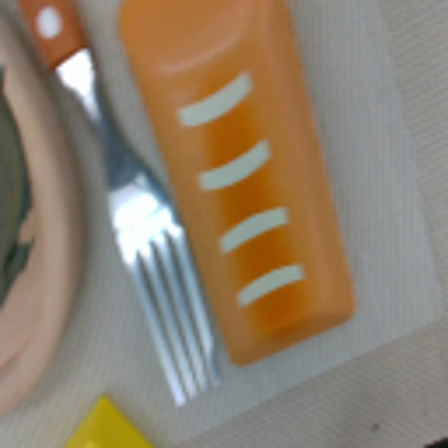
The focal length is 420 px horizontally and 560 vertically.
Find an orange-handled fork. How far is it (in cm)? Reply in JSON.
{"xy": [152, 239], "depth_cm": 15.0}
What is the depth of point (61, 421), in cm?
17.7
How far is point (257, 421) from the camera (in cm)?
16.6
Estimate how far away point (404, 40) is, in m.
0.134
